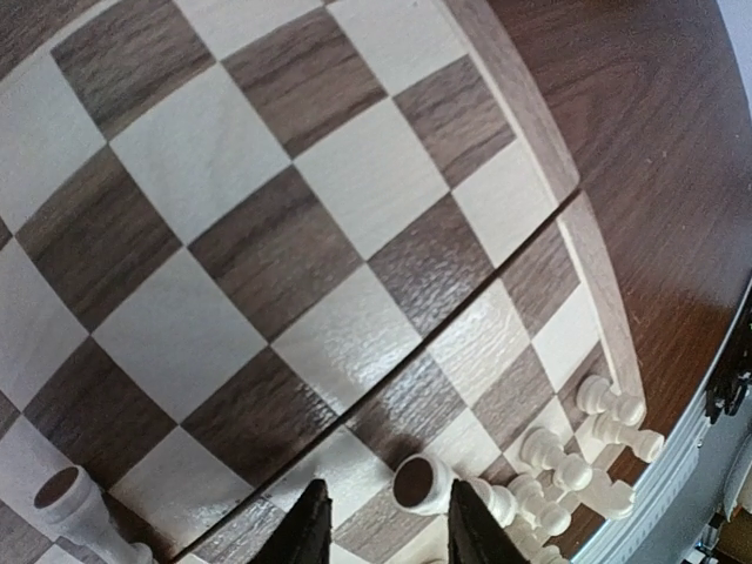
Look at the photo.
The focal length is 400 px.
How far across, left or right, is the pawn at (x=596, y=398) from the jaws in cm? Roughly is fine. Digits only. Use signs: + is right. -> +8
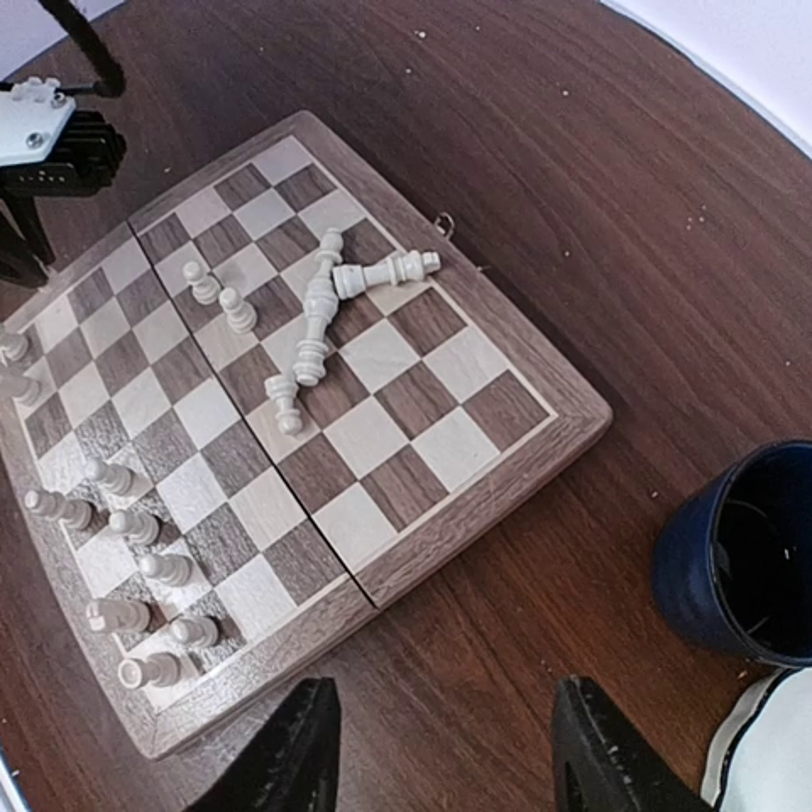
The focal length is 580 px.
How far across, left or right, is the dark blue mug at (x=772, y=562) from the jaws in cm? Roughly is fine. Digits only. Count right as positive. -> +17
